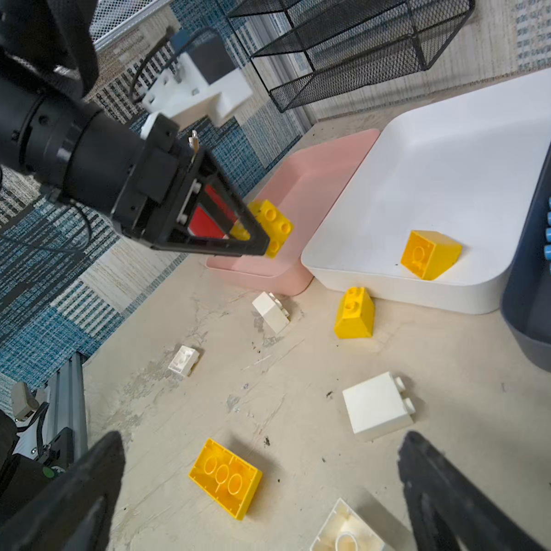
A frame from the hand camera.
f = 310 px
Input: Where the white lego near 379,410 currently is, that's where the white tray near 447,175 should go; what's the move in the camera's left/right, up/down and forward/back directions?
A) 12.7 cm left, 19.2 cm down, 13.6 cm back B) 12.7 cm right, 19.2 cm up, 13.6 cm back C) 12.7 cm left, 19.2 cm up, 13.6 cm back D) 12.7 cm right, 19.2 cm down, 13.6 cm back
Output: A) 12.7 cm left, 19.2 cm down, 13.6 cm back
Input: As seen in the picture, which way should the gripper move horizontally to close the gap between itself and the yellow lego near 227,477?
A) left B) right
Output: A) left
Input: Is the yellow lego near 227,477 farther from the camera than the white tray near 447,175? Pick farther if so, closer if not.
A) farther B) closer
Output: B) closer
